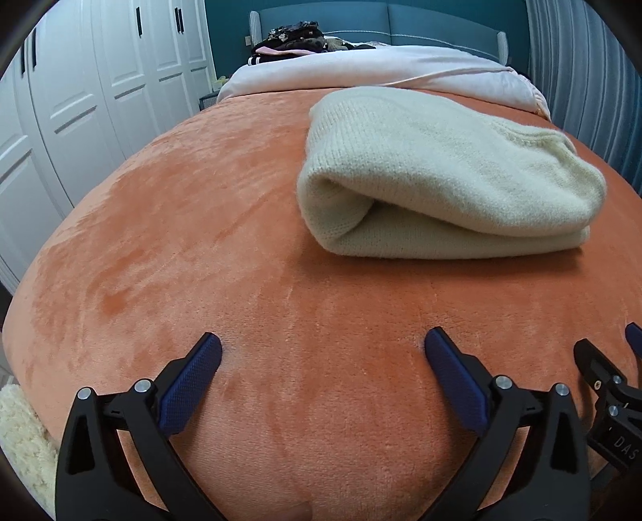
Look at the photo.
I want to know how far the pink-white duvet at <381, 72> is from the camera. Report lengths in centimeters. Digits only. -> 72.0
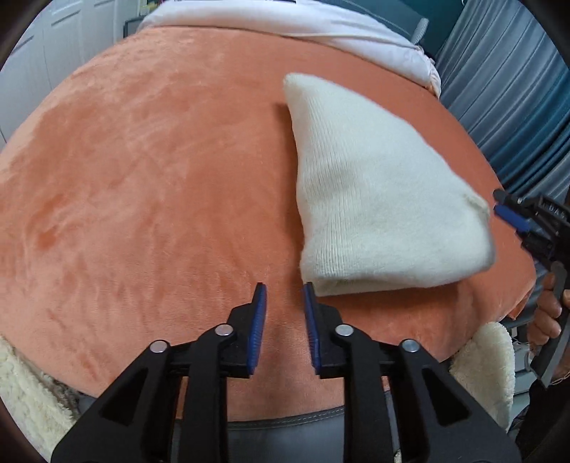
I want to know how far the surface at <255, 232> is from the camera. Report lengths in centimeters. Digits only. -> 18.9
